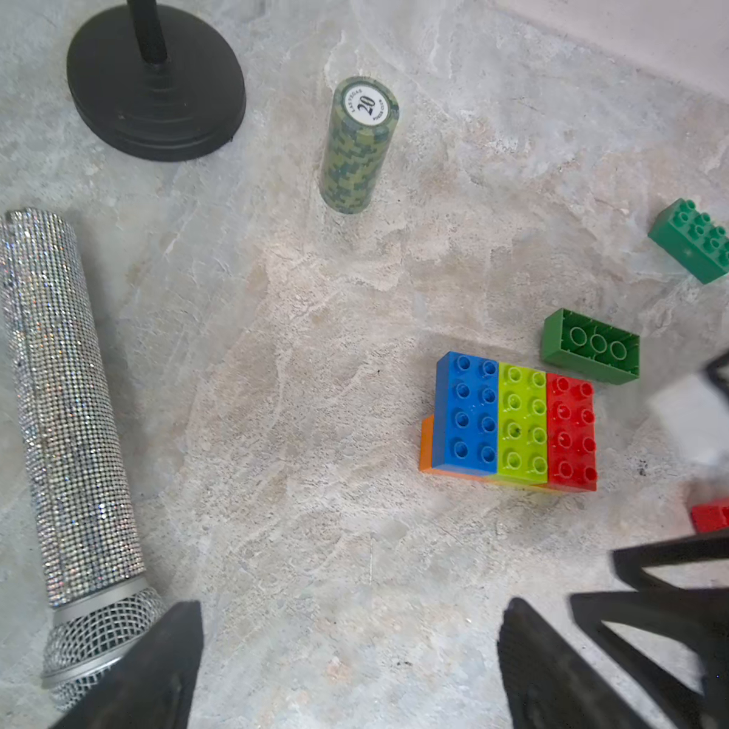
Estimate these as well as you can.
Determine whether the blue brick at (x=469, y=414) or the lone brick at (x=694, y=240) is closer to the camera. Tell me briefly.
I'd say the blue brick.

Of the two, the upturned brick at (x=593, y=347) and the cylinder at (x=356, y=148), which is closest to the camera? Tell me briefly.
The closer one is the cylinder.

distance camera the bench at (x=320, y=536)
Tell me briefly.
Somewhere near 231 mm.

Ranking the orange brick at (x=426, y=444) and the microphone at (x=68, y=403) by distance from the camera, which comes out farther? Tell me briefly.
The orange brick is farther.

